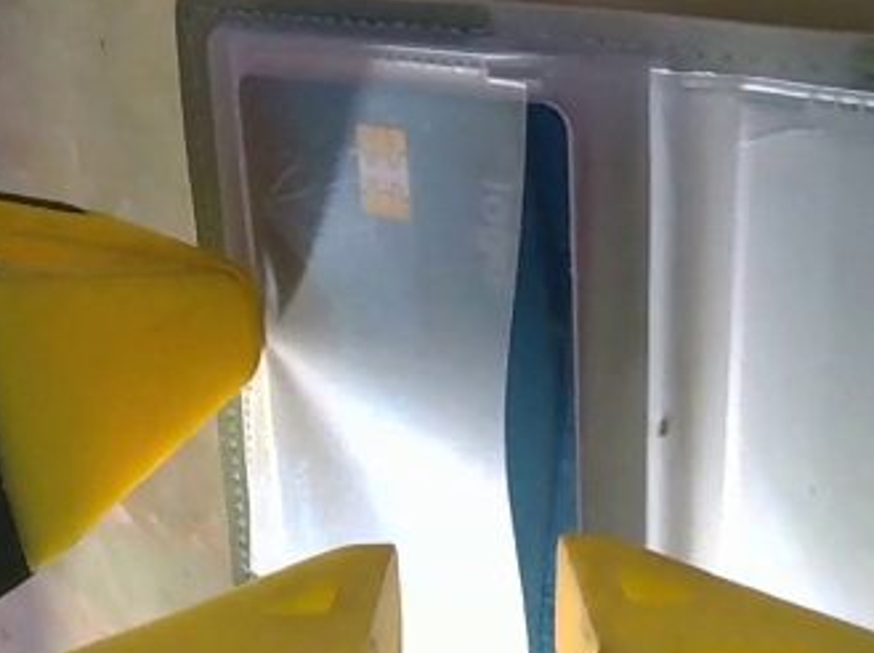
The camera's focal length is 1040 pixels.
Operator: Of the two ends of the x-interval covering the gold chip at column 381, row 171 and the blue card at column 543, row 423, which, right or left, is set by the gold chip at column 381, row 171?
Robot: Left.
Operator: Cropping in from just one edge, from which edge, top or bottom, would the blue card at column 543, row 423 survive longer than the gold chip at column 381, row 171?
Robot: Top.
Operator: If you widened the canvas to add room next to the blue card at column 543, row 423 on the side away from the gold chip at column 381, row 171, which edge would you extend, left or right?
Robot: Right.
